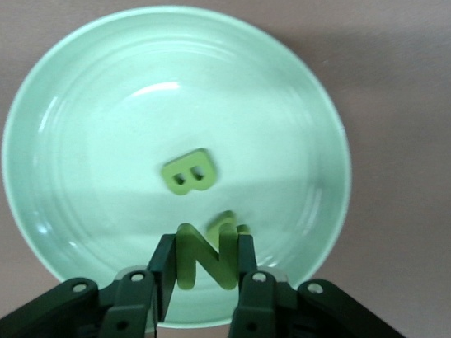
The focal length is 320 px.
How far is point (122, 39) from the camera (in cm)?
17.4
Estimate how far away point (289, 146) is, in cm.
19.8
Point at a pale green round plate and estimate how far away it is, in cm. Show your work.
Pixel: (151, 86)
Edges: (2, 146), (347, 146)
Size in pixels = 347 − 2 = 345 px
Actual size ≈ 19.1 cm
Depth = focal length × actual size ÷ size in pixels = 320 × 19.1 ÷ 345 = 17.7 cm
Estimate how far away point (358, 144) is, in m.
0.202
